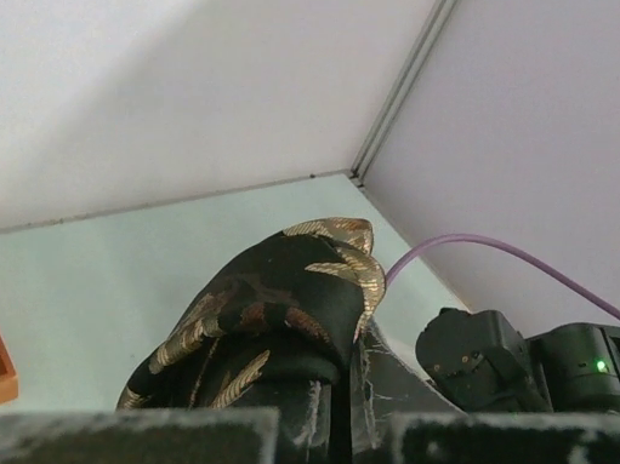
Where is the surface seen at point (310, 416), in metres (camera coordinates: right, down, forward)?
(0.000, 0.026, 0.072)

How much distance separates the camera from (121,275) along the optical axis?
0.77 metres

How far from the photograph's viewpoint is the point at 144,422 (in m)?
0.04

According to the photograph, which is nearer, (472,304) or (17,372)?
(17,372)

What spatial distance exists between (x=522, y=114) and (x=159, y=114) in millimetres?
597

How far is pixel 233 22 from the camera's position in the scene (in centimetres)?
73.9

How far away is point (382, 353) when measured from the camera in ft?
0.33

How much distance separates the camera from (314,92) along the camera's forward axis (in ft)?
3.08

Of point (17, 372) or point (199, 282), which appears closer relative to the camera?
point (17, 372)

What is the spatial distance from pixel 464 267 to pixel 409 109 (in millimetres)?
343

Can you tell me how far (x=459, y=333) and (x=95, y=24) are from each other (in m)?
0.54

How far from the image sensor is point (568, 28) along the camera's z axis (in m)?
0.80

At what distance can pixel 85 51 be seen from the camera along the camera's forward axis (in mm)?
651

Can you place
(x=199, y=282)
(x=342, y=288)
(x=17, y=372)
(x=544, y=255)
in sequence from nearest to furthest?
1. (x=342, y=288)
2. (x=17, y=372)
3. (x=199, y=282)
4. (x=544, y=255)

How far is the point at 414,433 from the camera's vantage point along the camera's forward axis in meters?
0.03

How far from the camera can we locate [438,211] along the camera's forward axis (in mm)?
1068

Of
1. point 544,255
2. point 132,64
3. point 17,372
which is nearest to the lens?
point 17,372

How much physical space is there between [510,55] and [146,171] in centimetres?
63.7

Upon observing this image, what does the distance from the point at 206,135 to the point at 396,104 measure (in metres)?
0.42

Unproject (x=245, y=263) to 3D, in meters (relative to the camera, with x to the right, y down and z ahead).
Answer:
(-0.015, 0.008, 0.126)

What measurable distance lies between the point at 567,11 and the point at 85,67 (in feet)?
2.31

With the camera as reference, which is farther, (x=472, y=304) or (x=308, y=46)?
(x=472, y=304)

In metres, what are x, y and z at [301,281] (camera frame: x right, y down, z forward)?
(-0.002, 0.011, 0.113)
